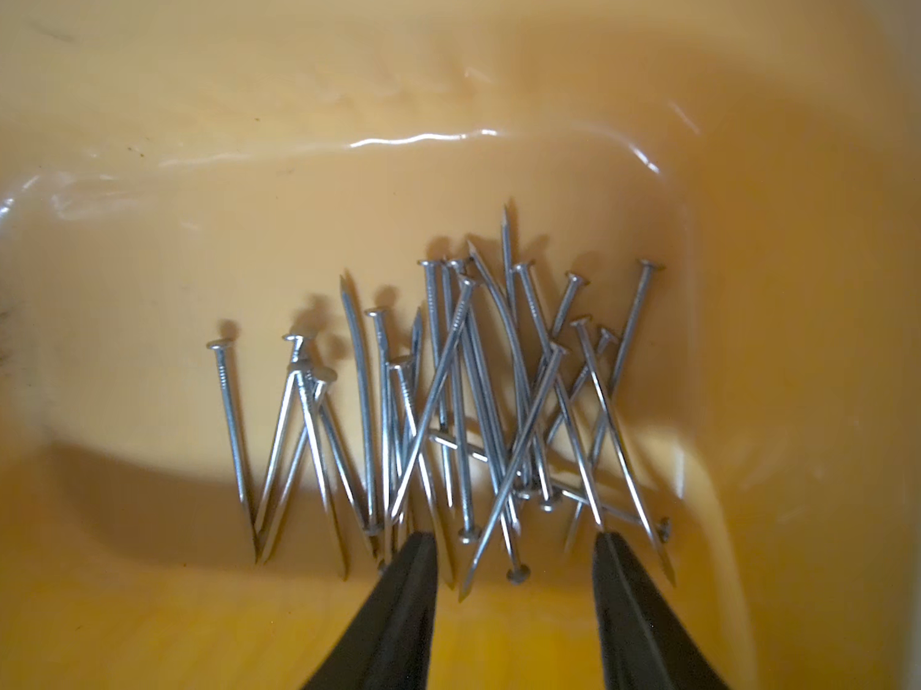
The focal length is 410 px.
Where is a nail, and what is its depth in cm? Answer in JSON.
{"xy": [582, 321], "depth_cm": 11.1}
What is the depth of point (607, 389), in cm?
11.4
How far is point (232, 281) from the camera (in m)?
0.124
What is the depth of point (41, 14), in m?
0.082
